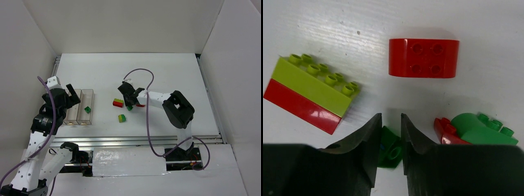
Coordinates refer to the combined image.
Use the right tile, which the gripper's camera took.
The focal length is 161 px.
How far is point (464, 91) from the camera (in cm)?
15.8
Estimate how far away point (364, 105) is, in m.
0.16
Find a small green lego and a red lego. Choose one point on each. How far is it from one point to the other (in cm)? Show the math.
Small green lego: pixel (392, 151), depth ~ 15.2 cm
Red lego: pixel (422, 58), depth ~ 13.2 cm
Offset across the image ~ 8.7 cm
Depth offset = 15.2 - 13.2 = 2.0 cm
Total distance = sqrt(offset across the image**2 + depth offset**2) = sqrt(8.7**2 + 2.0**2) = 8.9 cm
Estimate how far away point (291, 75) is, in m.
0.12
